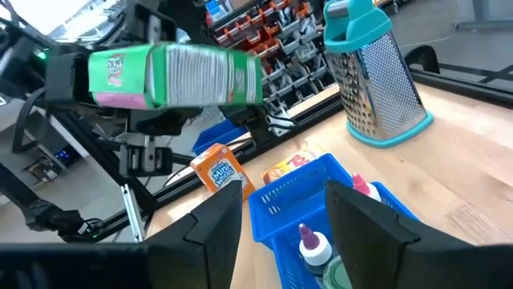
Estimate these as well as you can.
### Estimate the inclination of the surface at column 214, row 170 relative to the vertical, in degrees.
4

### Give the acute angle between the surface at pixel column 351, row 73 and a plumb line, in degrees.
3

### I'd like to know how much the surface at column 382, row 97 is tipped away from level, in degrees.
84

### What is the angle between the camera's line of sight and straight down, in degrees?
66

